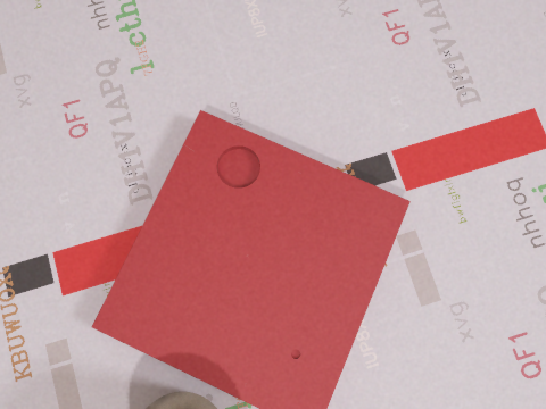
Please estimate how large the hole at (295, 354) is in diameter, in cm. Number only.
0.6
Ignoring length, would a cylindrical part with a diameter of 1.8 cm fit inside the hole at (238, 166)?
Yes
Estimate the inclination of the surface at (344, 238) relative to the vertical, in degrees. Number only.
90
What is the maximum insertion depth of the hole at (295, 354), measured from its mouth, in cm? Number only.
0.3
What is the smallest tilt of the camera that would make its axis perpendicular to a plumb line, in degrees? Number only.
80
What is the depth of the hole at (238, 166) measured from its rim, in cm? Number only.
0.8
